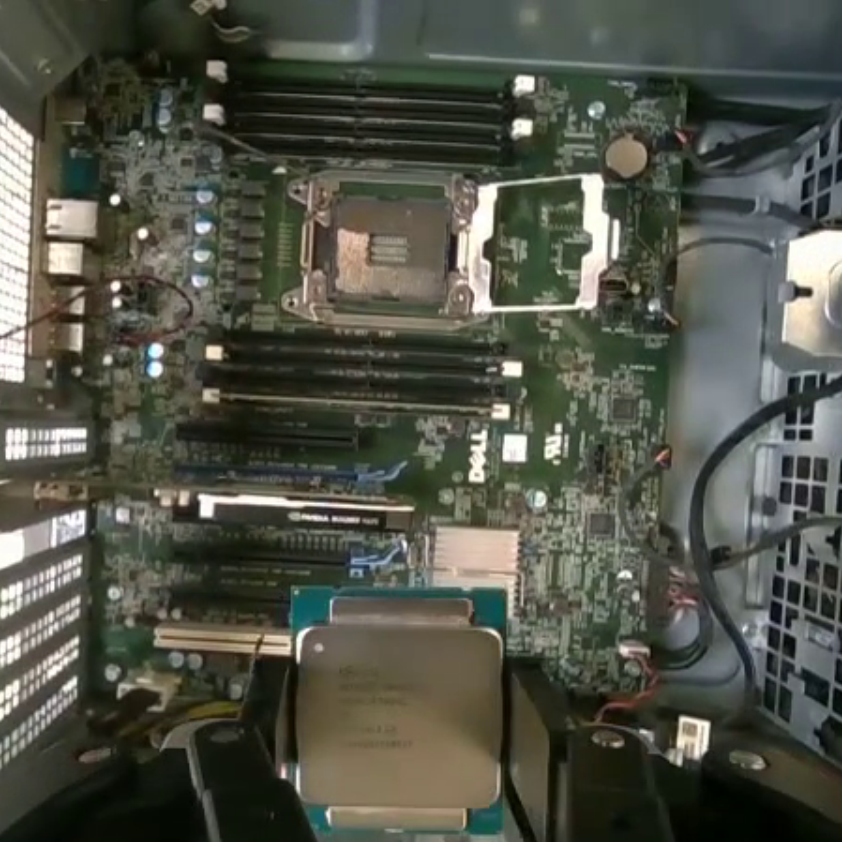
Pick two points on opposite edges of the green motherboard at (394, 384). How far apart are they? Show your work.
Physical span ≈ 29.0 cm
Edge pixels: (89, 374), (667, 393)
Span in the image = √((667 - 89)² + (393 - 374)²) = 578 px
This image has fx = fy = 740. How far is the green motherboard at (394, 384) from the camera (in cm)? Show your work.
Depth = focal length × physical span / span in the image = 740 × 29.0 / 578 = 37.1 cm
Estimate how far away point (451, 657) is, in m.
0.154
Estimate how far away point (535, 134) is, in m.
0.366
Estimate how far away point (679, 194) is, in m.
0.367
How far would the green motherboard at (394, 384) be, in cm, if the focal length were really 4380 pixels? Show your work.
Depth = focal length × physical span / span in the image = 4380 × 29.0 / 578 = 219.8 cm
